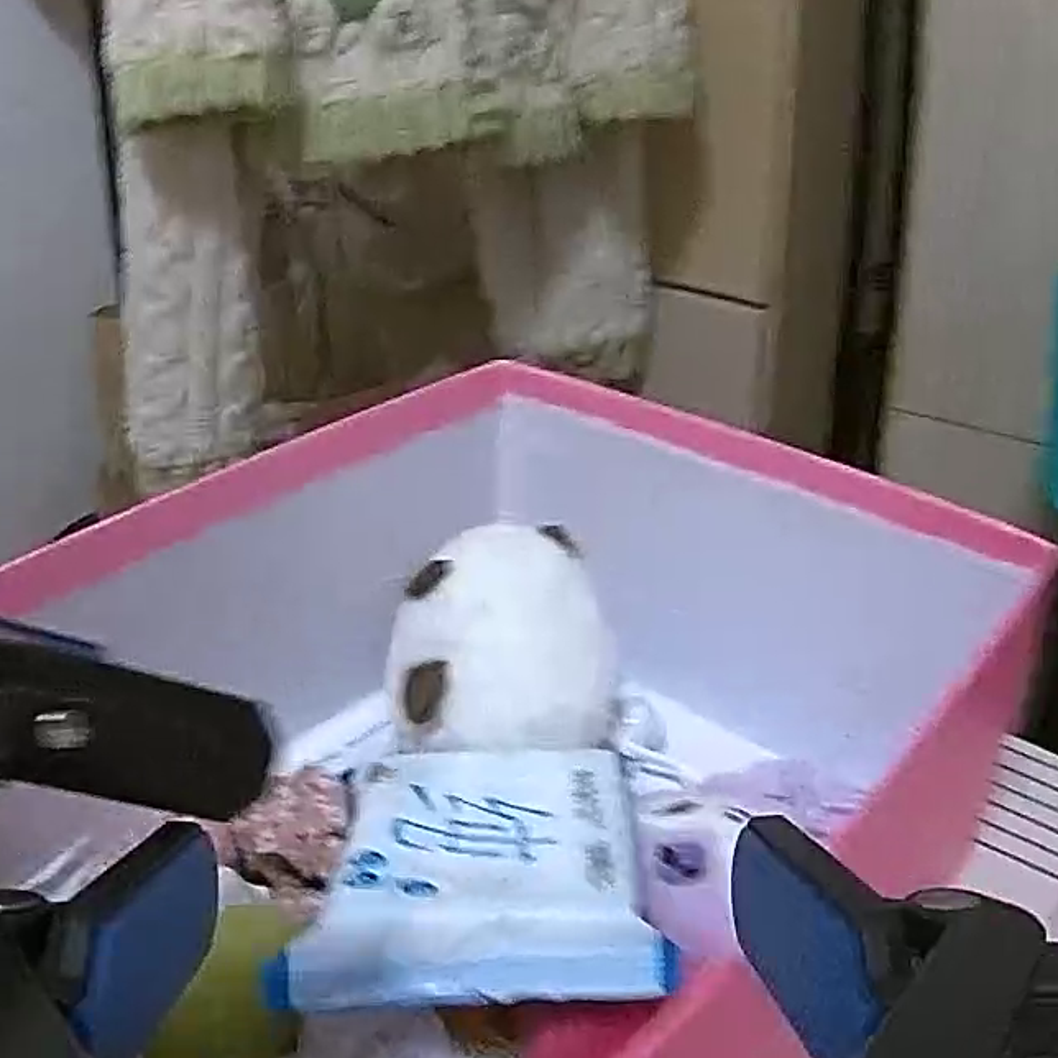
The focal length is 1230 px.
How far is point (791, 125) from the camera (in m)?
1.152
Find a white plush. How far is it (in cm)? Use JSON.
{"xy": [498, 641], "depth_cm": 36.2}
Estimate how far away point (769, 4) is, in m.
1.100
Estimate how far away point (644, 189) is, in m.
1.276
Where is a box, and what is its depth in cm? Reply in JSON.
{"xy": [818, 482], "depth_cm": 35.9}
